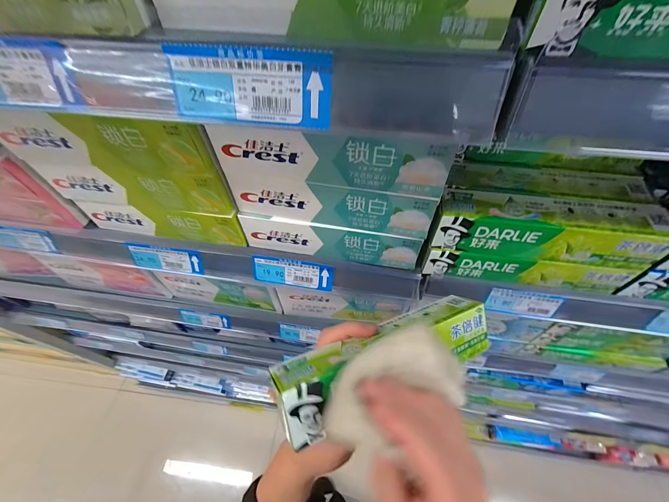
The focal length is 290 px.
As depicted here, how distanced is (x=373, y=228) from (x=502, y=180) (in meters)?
0.136

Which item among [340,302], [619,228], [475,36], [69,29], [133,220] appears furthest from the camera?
[340,302]

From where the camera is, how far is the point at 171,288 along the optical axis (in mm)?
547

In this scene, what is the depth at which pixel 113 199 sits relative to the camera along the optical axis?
1.084ft

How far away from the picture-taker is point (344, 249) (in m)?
0.334

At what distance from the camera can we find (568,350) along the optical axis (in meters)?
0.461

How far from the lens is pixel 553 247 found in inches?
10.87

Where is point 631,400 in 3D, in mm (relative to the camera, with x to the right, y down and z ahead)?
(650, 327, 644)

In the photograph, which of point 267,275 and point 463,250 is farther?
point 267,275

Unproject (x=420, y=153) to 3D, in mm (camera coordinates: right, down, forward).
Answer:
(65, -73, 222)

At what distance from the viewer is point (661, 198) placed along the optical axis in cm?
28.1

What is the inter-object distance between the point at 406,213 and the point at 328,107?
13.1 centimetres

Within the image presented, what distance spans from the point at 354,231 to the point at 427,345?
141 millimetres

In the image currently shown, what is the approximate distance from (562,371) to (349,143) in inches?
21.98

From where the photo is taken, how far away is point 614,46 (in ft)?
0.482

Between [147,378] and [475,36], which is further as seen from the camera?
[147,378]

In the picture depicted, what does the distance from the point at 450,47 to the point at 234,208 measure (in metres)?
0.244

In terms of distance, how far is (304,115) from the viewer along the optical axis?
0.180 meters

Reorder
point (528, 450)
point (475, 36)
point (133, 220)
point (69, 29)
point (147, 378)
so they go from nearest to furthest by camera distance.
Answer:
point (475, 36)
point (69, 29)
point (133, 220)
point (528, 450)
point (147, 378)

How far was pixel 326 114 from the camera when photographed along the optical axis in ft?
0.585

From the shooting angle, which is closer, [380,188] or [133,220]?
[380,188]

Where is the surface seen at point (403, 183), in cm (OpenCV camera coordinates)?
(5.8, -5.7, 24.6)

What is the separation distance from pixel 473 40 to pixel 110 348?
129.2 cm
